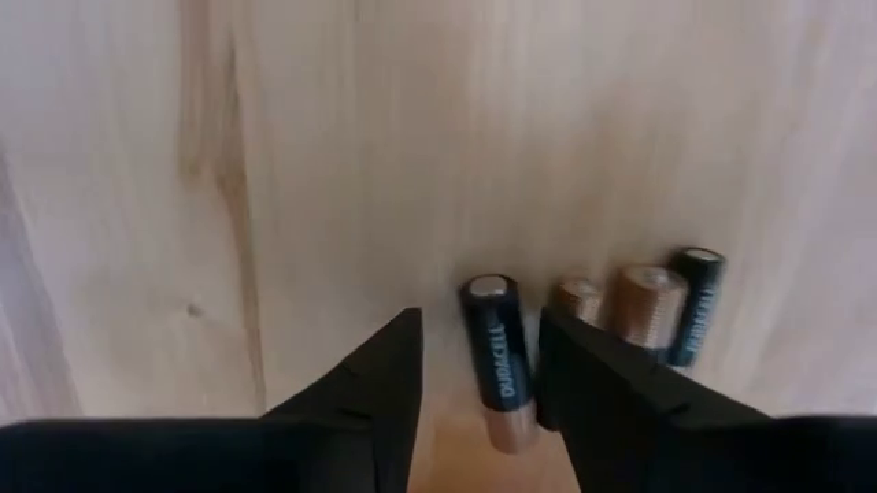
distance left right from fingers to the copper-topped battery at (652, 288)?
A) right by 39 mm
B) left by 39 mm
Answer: A
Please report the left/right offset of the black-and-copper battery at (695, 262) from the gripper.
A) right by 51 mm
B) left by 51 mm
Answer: A
